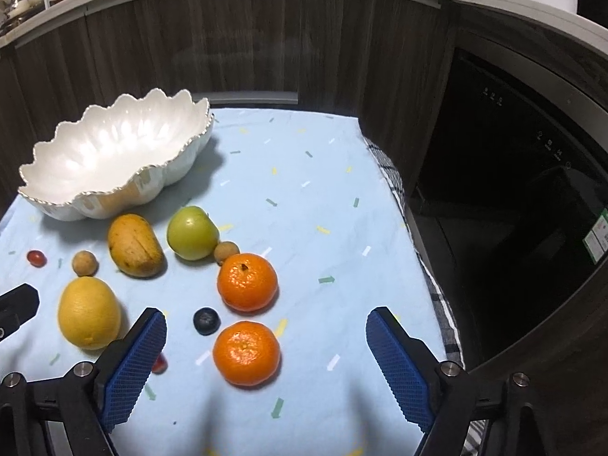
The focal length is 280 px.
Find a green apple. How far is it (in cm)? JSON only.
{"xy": [191, 231], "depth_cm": 23.3}
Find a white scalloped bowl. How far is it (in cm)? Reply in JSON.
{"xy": [107, 163], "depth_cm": 37.6}
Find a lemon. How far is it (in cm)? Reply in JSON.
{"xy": [90, 316], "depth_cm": 16.8}
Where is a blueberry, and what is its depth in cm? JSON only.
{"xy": [206, 320], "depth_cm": 20.5}
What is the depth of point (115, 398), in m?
0.062
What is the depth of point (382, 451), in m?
0.135
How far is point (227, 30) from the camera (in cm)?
56.1
